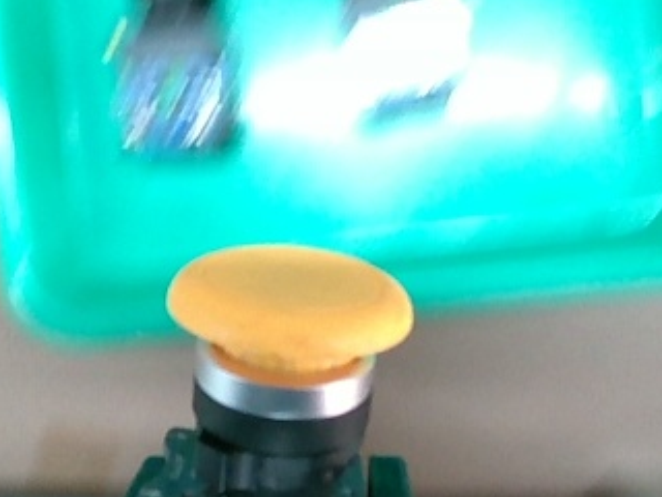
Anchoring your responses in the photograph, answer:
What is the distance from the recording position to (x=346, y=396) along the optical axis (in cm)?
12.4

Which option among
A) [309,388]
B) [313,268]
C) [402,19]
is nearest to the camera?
[309,388]

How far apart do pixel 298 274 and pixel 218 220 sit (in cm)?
15.0

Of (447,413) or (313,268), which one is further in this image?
(447,413)

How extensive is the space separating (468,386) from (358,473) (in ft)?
0.495

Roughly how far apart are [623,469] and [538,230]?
0.286ft

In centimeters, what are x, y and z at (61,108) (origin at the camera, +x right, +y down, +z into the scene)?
(-9.7, -5.0, 28.6)

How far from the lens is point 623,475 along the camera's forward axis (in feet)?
0.912

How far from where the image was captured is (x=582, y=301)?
10.90 inches

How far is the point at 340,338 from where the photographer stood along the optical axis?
0.400 ft

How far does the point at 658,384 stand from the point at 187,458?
0.650 ft

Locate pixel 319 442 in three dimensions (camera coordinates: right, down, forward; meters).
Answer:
(-0.002, 0.029, 0.123)

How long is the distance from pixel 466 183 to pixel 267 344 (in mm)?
171

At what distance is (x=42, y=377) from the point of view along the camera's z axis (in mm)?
296

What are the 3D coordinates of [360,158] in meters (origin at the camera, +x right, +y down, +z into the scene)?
(0.011, -0.032, 0.281)

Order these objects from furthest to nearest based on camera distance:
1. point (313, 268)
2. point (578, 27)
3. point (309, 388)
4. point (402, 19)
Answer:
point (578, 27)
point (402, 19)
point (313, 268)
point (309, 388)

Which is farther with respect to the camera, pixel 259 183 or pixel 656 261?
pixel 259 183

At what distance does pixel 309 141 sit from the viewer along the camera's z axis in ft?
0.928

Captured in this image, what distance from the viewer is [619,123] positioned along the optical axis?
0.890ft

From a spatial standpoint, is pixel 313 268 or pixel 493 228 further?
pixel 493 228

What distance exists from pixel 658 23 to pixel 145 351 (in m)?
0.212

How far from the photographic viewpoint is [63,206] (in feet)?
0.935

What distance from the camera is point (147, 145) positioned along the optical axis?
0.265 m
